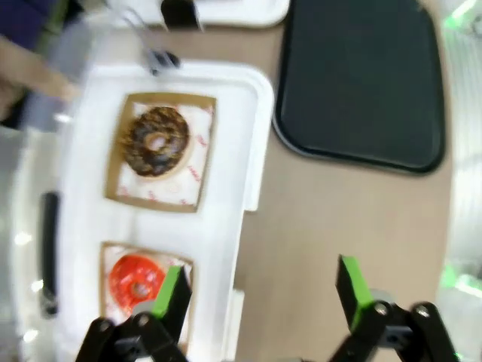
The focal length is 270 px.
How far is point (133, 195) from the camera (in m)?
0.346
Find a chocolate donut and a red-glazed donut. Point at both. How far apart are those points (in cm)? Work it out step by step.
Chocolate donut: at (161, 124), depth: about 32.6 cm
Red-glazed donut: at (136, 278), depth: about 30.8 cm
Gap across the image: about 19.3 cm
Depth gap = 32.6 - 30.8 = 1.8 cm
Straight-line distance = sqrt(gap across the image^2 + depth gap^2) = sqrt(19.3^2 + 1.8^2) = 19.4 cm
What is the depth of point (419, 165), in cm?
33.1
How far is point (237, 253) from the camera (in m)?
0.341
